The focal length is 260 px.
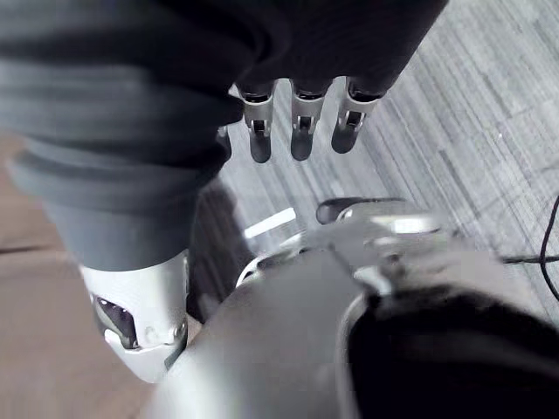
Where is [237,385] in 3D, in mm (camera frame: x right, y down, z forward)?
(-10, 46, 72)

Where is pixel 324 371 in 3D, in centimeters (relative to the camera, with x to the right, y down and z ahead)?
(1.4, 4.3, 7.3)

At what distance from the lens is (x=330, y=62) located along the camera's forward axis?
7.6 centimetres

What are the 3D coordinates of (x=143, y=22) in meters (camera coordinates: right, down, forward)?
(-0.019, -0.029, 0.039)

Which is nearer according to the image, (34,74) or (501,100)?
(34,74)

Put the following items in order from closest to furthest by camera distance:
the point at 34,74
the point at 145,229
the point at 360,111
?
the point at 34,74 → the point at 145,229 → the point at 360,111

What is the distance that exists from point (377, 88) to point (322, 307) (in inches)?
3.43

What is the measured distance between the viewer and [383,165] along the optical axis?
58.7 centimetres

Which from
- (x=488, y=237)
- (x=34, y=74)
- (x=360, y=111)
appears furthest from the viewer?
(x=488, y=237)

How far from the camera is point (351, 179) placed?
0.600m

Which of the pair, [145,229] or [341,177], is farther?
[341,177]

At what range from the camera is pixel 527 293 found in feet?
1.684

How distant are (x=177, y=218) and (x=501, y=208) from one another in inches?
26.57

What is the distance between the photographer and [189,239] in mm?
75

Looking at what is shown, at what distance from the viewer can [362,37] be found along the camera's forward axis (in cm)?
6.7

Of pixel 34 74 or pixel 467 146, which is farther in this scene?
pixel 467 146

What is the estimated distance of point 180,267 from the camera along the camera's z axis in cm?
7.4

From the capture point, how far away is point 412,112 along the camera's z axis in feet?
1.911

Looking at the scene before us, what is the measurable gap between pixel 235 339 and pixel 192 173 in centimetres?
5.7

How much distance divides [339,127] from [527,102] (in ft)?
2.114

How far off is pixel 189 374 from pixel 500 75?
774mm

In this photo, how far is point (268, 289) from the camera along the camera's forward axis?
103 mm

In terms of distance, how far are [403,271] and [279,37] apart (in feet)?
0.347
